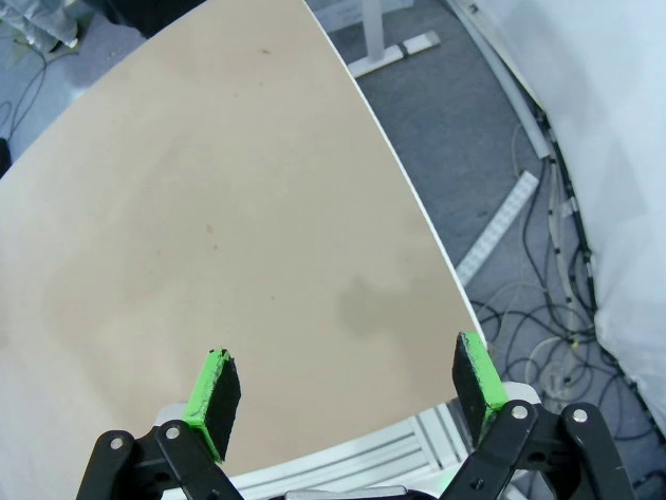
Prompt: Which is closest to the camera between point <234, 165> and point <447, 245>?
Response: point <234, 165>

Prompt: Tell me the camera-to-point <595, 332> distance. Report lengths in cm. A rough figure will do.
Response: 106

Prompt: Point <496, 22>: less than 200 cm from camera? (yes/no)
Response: yes

